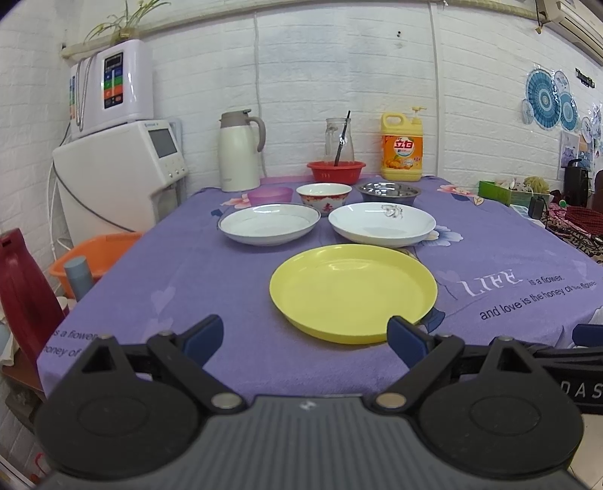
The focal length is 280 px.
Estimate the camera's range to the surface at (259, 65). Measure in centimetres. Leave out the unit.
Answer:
79.9
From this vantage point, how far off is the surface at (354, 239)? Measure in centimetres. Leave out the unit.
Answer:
40.1
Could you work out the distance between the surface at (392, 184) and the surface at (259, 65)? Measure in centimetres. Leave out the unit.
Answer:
63.4
